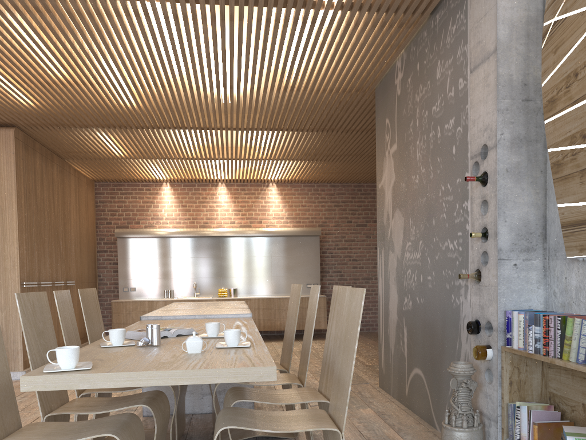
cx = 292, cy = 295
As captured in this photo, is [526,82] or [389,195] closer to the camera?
[526,82]

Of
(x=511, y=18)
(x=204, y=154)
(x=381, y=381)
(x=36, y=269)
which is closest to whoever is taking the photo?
(x=511, y=18)

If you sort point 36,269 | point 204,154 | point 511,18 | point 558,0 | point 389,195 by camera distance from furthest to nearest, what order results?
point 204,154, point 36,269, point 389,195, point 511,18, point 558,0

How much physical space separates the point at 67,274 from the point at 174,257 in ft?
7.47

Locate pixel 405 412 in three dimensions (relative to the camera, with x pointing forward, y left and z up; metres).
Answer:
(4.56, -1.02, -1.06)

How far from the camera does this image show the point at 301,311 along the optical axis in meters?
9.81

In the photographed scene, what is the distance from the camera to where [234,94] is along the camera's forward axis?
6149 millimetres

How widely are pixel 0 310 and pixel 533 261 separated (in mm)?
6185

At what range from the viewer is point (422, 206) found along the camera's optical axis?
4.22 meters

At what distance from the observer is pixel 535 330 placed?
2.74 meters

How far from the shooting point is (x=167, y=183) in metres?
10.5

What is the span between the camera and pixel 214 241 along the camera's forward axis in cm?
1020

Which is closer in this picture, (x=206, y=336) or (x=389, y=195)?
(x=206, y=336)

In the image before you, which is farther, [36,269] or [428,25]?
[36,269]

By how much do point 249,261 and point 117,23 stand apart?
21.2 ft

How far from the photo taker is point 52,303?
24.9ft

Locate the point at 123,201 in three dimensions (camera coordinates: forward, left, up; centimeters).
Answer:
(1037, 349, 193)

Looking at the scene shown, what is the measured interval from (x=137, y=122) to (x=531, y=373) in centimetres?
553

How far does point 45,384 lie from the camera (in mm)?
1960

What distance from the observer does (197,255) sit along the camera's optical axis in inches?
400

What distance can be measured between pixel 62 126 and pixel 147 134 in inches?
43.7

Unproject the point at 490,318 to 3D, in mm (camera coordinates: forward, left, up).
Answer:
(3146, -1236, -145)

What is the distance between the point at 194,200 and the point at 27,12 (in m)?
6.79
